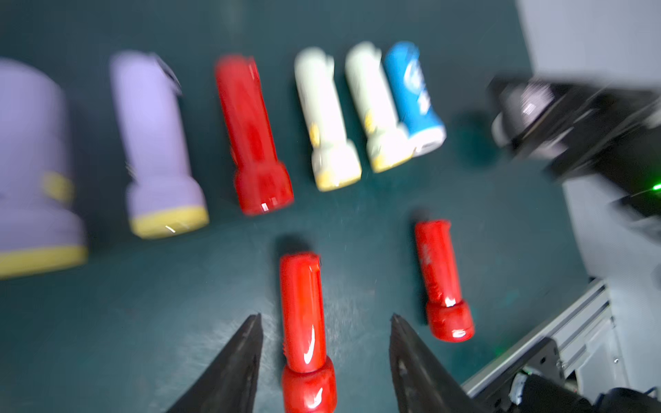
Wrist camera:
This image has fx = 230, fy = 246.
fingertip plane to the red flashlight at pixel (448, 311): 0.108 m
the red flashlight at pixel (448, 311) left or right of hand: Right
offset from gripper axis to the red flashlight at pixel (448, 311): Right 0.131 m; down 0.125 m
